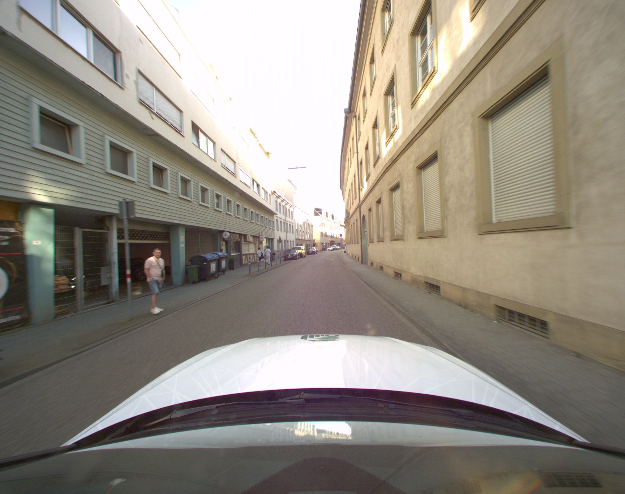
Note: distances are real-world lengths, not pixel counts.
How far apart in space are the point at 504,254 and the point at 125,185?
1120 centimetres

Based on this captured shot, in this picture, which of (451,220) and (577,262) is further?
(451,220)

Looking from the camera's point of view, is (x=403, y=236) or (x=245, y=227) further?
(x=245, y=227)

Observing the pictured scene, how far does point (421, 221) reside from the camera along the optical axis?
24.5ft

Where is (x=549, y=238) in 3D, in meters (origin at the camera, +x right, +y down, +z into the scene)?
(3.26, -0.10, 3.27)

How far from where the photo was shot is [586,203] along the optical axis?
2.79 meters

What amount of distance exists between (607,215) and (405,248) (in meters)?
6.05

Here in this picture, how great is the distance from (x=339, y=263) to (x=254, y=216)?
9.88m

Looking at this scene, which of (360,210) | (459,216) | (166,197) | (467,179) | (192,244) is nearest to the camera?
(467,179)

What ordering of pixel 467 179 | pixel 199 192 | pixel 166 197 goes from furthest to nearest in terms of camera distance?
pixel 199 192, pixel 166 197, pixel 467 179

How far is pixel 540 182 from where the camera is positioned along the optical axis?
352cm

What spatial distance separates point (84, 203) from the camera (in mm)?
6889

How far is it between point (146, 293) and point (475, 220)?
37.6ft

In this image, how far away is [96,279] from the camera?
24.8 feet

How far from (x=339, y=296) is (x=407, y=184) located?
14.9 feet

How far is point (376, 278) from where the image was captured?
33.1ft

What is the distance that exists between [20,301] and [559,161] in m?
10.9

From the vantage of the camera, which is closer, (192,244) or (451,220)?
(451,220)

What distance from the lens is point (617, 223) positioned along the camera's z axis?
2.52 metres

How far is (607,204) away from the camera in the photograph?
8.50 feet

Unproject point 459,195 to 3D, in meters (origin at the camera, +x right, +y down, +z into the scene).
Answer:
(3.18, -1.09, 5.21)

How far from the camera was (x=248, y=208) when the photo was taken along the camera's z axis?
22120 mm

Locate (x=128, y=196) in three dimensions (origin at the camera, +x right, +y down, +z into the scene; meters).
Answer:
(-6.79, -1.76, 8.45)
